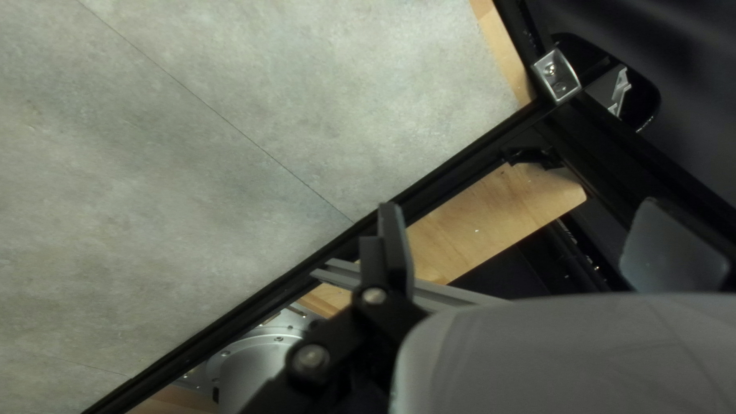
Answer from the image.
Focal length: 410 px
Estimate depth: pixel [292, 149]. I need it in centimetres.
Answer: approximately 28.7 centimetres
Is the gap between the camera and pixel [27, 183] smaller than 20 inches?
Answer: yep
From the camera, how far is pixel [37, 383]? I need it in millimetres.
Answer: approximately 405 millimetres
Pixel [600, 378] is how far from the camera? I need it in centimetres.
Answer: approximately 6.7 centimetres
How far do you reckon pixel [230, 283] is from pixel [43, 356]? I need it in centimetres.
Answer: approximately 19.2 centimetres
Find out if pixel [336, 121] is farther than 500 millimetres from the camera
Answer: nope
